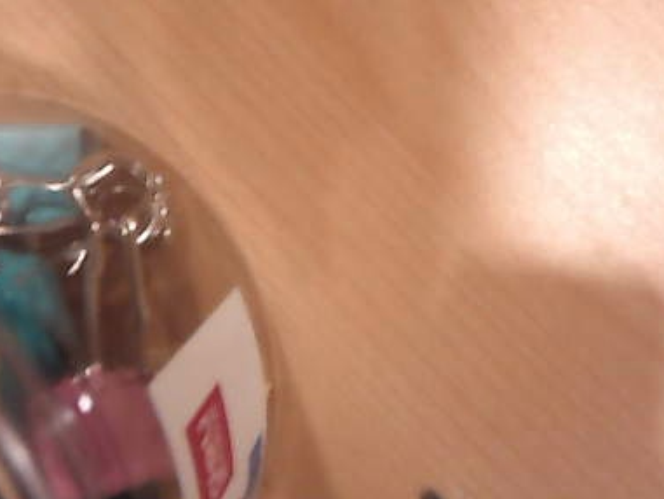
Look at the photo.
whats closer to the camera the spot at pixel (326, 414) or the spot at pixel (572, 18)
The spot at pixel (572, 18)
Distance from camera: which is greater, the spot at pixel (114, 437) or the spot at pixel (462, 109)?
The spot at pixel (462, 109)
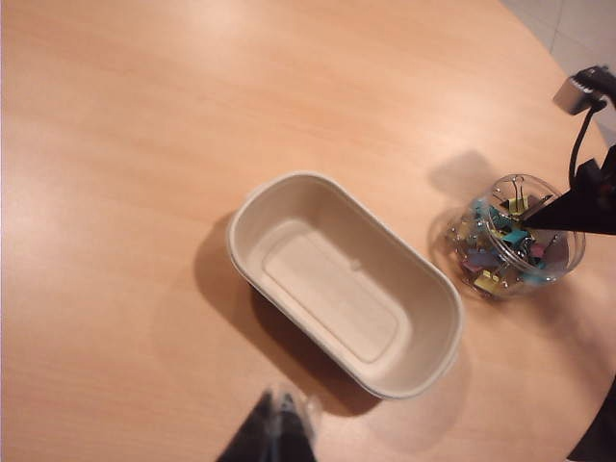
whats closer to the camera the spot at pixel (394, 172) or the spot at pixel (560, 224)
The spot at pixel (560, 224)
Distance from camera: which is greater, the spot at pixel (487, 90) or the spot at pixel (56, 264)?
The spot at pixel (487, 90)
